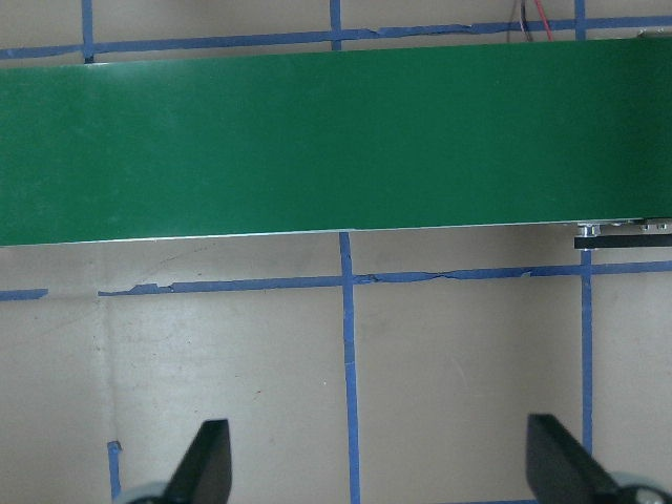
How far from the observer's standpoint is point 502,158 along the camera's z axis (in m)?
0.407

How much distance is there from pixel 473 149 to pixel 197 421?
378 mm

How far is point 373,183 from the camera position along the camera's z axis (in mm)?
408

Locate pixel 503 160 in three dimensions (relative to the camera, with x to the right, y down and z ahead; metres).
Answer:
(0.137, -0.076, 0.407)

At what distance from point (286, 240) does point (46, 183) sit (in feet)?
0.702

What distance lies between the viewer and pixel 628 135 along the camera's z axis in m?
0.407

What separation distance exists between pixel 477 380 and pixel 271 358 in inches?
8.30

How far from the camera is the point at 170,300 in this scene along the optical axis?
1.610 ft

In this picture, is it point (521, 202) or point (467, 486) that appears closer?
point (521, 202)

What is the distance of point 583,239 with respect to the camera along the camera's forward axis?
0.438 metres

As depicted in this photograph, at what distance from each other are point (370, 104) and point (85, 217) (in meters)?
0.259

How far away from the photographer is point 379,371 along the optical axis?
1.624ft

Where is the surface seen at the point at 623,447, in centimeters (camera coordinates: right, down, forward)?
(29.2, 20.3, 49.9)

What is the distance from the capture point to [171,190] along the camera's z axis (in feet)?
1.345

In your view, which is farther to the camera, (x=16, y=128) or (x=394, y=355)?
(x=394, y=355)

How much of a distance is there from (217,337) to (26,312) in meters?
0.196

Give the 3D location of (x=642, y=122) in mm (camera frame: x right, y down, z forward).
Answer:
(254, -108, 407)

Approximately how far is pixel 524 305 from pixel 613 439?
0.557ft

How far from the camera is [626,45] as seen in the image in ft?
1.319

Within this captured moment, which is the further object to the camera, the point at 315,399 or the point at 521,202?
the point at 315,399

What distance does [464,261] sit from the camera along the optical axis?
48.7cm
